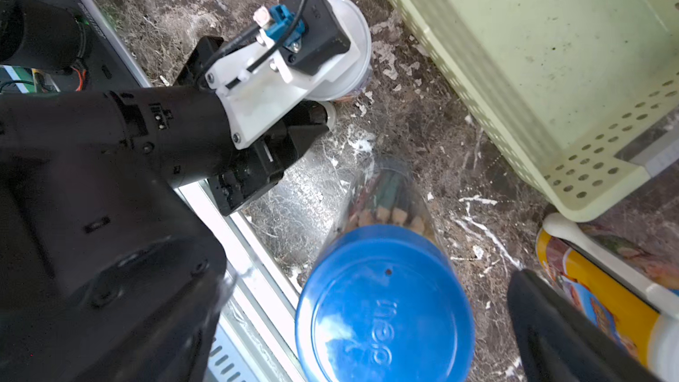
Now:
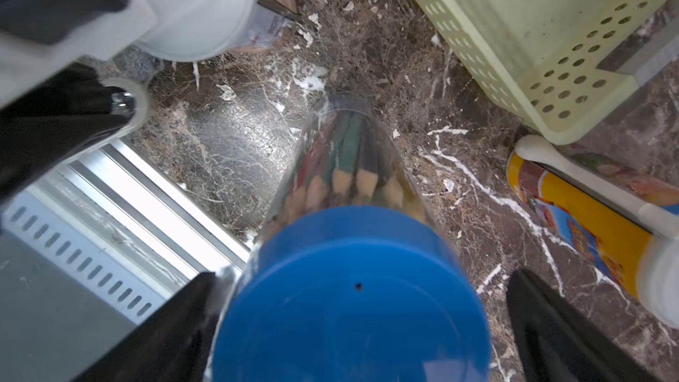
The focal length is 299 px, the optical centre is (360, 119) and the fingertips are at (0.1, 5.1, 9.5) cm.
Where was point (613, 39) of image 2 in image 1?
[631, 133]
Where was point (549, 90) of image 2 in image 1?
[571, 172]
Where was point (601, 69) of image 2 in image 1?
[617, 158]
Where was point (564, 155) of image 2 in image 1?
[587, 234]
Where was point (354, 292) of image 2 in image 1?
[386, 275]
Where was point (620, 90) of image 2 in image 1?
[630, 178]
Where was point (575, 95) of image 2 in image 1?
[592, 179]
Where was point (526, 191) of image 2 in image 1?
[554, 267]
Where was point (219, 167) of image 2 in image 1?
[279, 206]
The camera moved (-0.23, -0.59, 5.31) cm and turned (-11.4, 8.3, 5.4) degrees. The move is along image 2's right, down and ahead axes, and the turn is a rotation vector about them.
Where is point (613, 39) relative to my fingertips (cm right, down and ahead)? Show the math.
Same point in image 1: (631, 133)
Lens distortion: small
Corrected for the turn = (631, 133) rotated by (11.4, -8.3, -5.4) degrees = (562, 53)
Disparity in x = 562 − 613 = -51 px
Pixels from centre = 562 − 360 = 202 px
Depth = (focal length × move right − pixels from centre × move ahead) ÷ disparity = (299 × (-0.23) − 202 × 5.31) ÷ (-51) = (-68.77 − 1072.62) ÷ (-51) = -1141.39 ÷ (-51) = 22.4 cm
Right of the camera ≈ 19.0 cm
Down from the camera ≈ -5.6 cm
Offset = (right, down, depth) − fingertips = (19.0, -5.6, 22.4) − (0.1, 5.1, 9.5) = (18.9, -10.7, 12.9) cm
Between the fingers? no
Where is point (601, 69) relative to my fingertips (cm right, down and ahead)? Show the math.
Same point in image 1: (617, 158)
Lens distortion: small
Corrected for the turn = (617, 158) rotated by (11.4, -8.3, -5.4) degrees = (550, 77)
Disparity in x = 550 − 601 = -51 px
Pixels from centre = 550 − 360 = 190 px
Depth = (focal length × move right − pixels from centre × move ahead) ÷ disparity = (299 × (-0.23) − 190 × 5.31) ÷ (-51) = (-68.77 − 1008.9) ÷ (-51) = -1077.67 ÷ (-51) = 21.1 cm
Right of the camera ≈ 17.0 cm
Down from the camera ≈ -3.3 cm
Offset = (right, down, depth) − fingertips = (17.0, -3.3, 21.1) − (0.1, 5.1, 9.5) = (16.9, -8.4, 11.6) cm
Between the fingers? no
